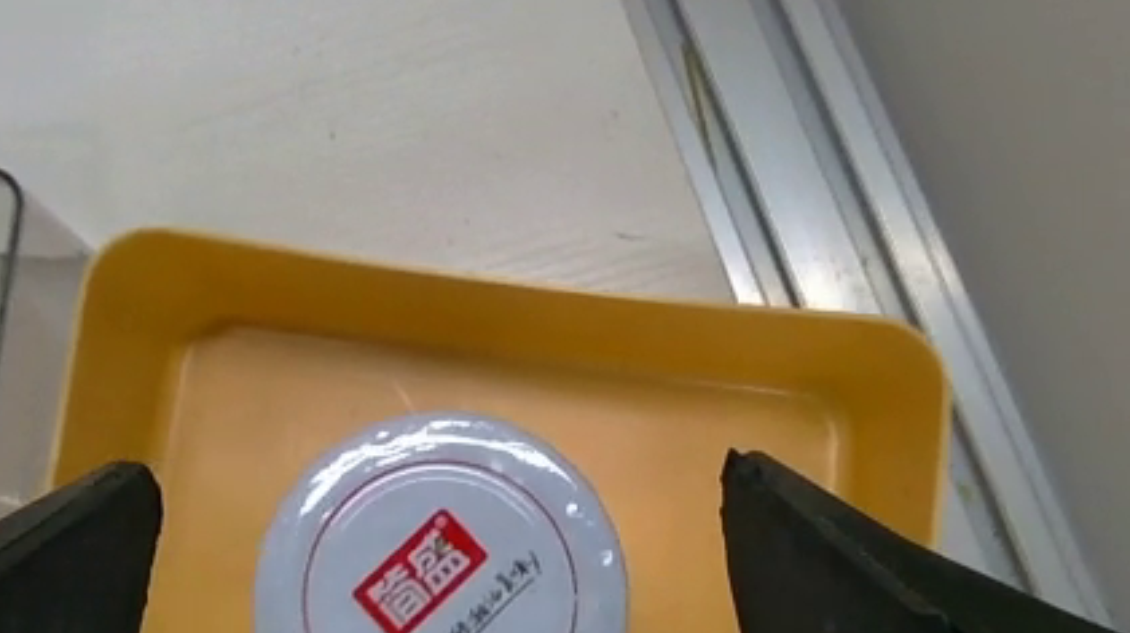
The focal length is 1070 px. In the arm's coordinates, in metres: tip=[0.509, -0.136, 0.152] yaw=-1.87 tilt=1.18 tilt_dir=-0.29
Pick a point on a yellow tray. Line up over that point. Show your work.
Yellow tray: at (497, 341)
Where the gripper would land: (448, 505)
Offset right in the image ≈ 0.007 m
Offset up in the image ≈ 0.052 m
Image right, in the arm's axes = (cos(yaw), sin(yaw)) = (cos(-1.87), sin(-1.87)) = (-0.295, -0.956)
Image up, in the arm's axes = (-sin(yaw), cos(yaw)) = (0.956, -0.295)
Move = offset right × image right + offset up × image up = 0.007 × (-0.295, -0.956) + 0.052 × (0.956, -0.295) = (0.048, -0.022) m
Target = tip + move = (0.509, -0.136) + (0.048, -0.022) = (0.557, -0.158) m
Length of the move = √(0.048² + (-0.022)²) = 0.053 m
Lined up before the move (within 0.02 m)? 0.053 ≥ 0.02, so no
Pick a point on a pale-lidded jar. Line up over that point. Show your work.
Pale-lidded jar: at (441, 602)
Where the gripper would land: (448, 505)
Offset right in the image ≈ -0.002 m
Offset up in the image ≈ -0.015 m
Image right, in the arm's axes = (cos(yaw), sin(yaw)) = (cos(-1.87), sin(-1.87)) = (-0.295, -0.956)
Image up, in the arm's axes = (-sin(yaw), cos(yaw)) = (0.956, -0.295)
Move = offset right × image right + offset up × image up = -0.002 × (-0.295, -0.956) + (-0.015) × (0.956, -0.295) = (-0.014, 0.006) m
Target = tip + move = (0.509, -0.136) + (-0.014, 0.006) = (0.495, -0.130) m
Length of the move = √((-0.014)² + 0.006²) = 0.015 m
Lined up before the move (within 0.02 m)? 0.015 < 0.02, so yes
